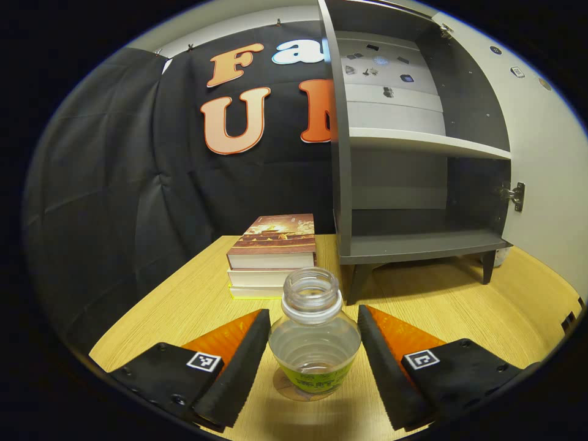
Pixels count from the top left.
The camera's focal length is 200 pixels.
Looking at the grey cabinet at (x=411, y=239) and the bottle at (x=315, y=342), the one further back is the grey cabinet.
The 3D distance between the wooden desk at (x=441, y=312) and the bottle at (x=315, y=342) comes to thirty-two centimetres.
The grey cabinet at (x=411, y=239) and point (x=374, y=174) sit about twenty-five centimetres from each other.
